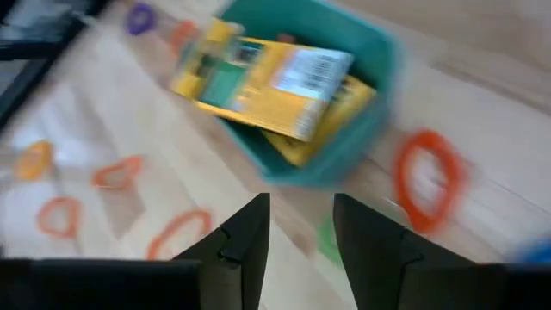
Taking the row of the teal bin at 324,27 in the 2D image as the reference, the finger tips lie below it.
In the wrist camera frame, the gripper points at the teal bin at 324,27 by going up.
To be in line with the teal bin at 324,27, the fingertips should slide 22 mm right.
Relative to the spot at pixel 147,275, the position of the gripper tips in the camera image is higher.
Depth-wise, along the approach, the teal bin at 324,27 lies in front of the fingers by 116 mm.
